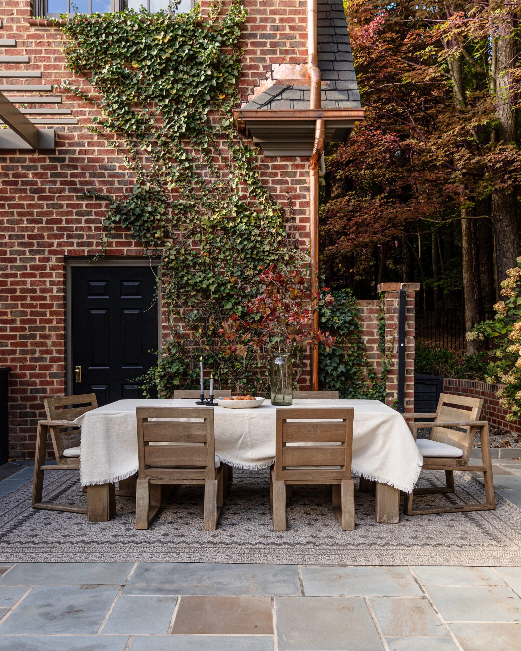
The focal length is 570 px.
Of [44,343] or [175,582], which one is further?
[44,343]

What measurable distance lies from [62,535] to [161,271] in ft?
10.3

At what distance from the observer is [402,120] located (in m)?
12.1

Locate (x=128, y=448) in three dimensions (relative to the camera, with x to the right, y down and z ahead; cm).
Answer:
(-99, 92, 427)

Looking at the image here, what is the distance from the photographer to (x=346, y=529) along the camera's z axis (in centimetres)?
402

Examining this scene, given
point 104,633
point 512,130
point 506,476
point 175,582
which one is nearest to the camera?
point 104,633

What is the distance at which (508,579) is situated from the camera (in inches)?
127

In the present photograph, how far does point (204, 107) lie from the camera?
6.24m

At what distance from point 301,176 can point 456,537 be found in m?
4.05

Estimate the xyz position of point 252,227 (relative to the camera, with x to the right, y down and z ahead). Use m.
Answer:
(-0.08, -1.08, 6.25)

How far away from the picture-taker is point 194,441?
4011mm

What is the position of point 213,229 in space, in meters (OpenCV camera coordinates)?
(-0.52, -1.07, 6.30)

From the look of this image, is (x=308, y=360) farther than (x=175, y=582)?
Yes

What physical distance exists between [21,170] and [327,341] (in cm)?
404

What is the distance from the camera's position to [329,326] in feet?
20.4

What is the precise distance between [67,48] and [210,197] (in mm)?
2240

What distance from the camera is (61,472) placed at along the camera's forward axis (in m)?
5.82

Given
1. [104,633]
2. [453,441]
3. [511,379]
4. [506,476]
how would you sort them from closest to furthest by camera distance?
[104,633] → [453,441] → [506,476] → [511,379]

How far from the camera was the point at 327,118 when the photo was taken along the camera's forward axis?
5743mm

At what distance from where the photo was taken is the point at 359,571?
329cm

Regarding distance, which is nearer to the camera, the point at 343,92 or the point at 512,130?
the point at 343,92

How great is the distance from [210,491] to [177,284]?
2.81m

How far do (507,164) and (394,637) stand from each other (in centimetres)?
981
